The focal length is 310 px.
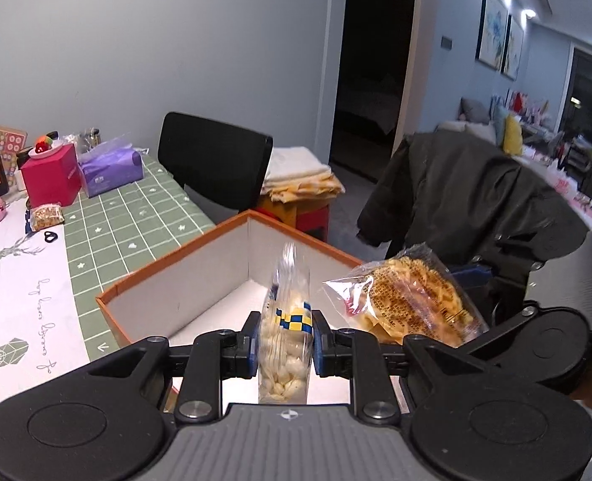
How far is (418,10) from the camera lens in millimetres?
1609

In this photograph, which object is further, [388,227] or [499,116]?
[499,116]

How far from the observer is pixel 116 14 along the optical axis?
0.629 metres

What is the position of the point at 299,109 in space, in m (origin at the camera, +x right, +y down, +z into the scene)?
(0.019, -0.567, 1.276)

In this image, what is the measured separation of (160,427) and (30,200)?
0.767 m

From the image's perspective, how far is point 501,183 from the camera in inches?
21.09

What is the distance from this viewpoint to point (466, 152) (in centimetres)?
58.2

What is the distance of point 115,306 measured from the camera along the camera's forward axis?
0.260 m

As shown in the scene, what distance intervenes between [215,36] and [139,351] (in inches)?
43.12

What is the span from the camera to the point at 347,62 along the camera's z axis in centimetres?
256.6

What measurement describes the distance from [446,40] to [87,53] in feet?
7.380

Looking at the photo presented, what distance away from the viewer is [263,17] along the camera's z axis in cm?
93.3

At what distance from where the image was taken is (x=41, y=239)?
472mm

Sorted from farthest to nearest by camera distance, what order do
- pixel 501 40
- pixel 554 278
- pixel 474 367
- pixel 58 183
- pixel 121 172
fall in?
pixel 501 40 → pixel 121 172 → pixel 58 183 → pixel 554 278 → pixel 474 367

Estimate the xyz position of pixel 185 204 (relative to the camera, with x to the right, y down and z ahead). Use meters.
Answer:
(-0.222, -0.074, 0.605)

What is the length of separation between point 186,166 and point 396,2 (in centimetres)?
221.2

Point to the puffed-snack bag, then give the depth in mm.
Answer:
(286, 341), 123 mm

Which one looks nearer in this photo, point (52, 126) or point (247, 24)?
point (52, 126)
